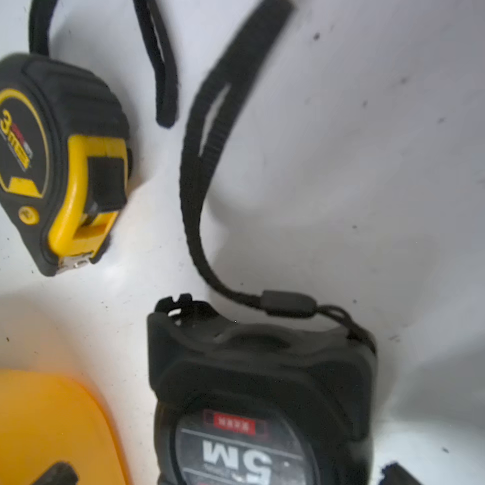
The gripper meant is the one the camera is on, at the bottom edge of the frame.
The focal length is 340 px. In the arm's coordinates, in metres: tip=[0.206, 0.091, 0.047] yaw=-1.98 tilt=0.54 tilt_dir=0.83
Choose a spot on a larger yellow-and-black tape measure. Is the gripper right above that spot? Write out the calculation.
Larger yellow-and-black tape measure: pixel (54, 127)
Where the gripper would land: (227, 473)
Offset right in the picture ≈ -0.070 m
Offset up in the picture ≈ 0.092 m
Picture right, in the arm's axes = (cos(yaw), sin(yaw)) = (cos(-1.98), sin(-1.98)) = (-0.398, -0.917)
Picture up, in the arm's axes = (-sin(yaw), cos(yaw)) = (0.917, -0.398)
Move = offset right * picture right + offset up * picture up = -0.070 * (-0.398, -0.917) + 0.092 * (0.917, -0.398) = (0.112, 0.028) m
Goal = tip + move = (0.206, 0.091) + (0.112, 0.028) = (0.318, 0.119) m
Distance to move = sqrt(0.112^2 + 0.028^2) = 0.115 m
Lined up (within 0.02 m)? 0.115 >= 0.02, so no
